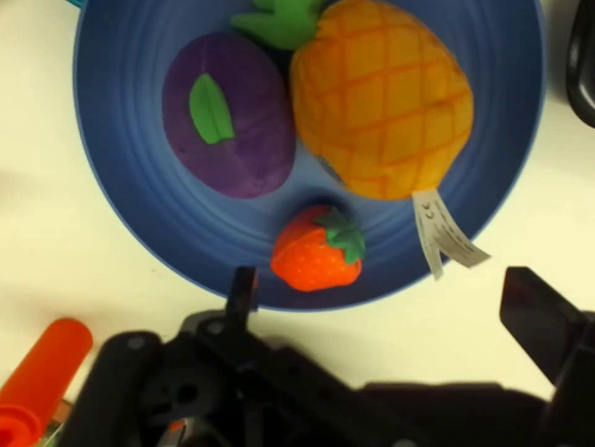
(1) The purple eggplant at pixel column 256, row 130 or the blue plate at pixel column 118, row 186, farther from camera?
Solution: the blue plate
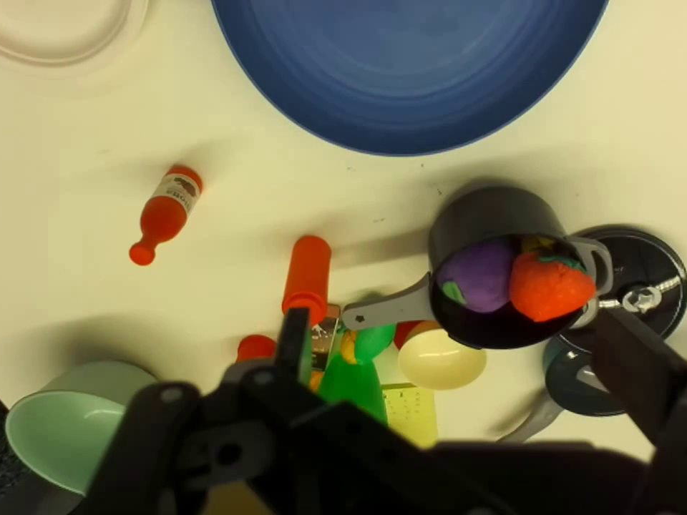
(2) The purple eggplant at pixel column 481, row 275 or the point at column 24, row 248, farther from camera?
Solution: the point at column 24, row 248
